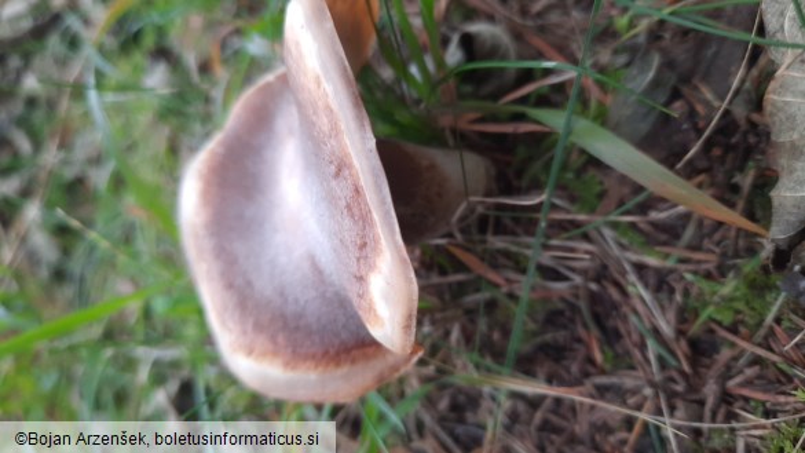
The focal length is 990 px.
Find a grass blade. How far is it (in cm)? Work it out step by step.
Position in the image: (641, 170)
Edges: (529, 109), (765, 233)
Size in the image = sqrt((765 - 529)^2 + (233 - 109)^2) = 267 px
Actual size: about 6.5 cm
Distance from the camera = focal length * actual size / size in the image = 990 * 6.5 / 267 = 24.1 cm
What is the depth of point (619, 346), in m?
0.271
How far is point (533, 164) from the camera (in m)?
0.286
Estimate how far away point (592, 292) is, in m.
0.278
